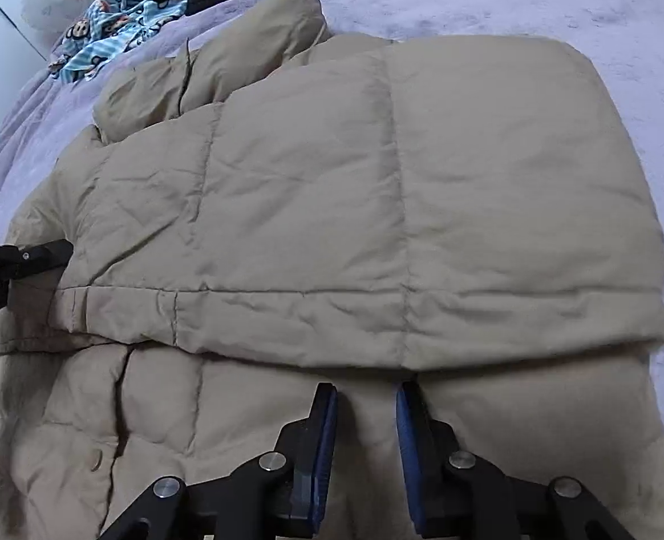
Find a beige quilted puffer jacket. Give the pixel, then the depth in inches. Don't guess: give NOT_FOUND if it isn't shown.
x=362, y=214, 4.8 inches

